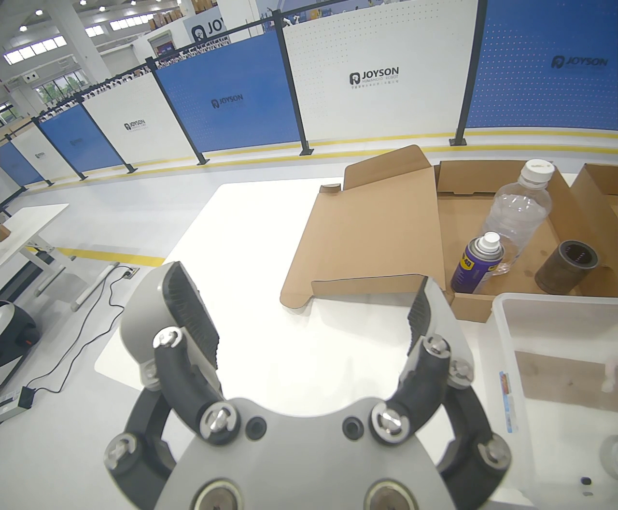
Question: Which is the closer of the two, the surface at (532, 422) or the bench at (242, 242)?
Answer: the surface at (532, 422)

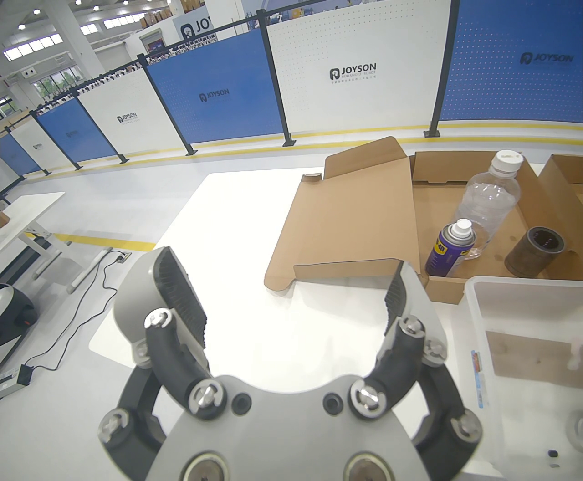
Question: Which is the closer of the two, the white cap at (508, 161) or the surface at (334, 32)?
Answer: the white cap at (508, 161)

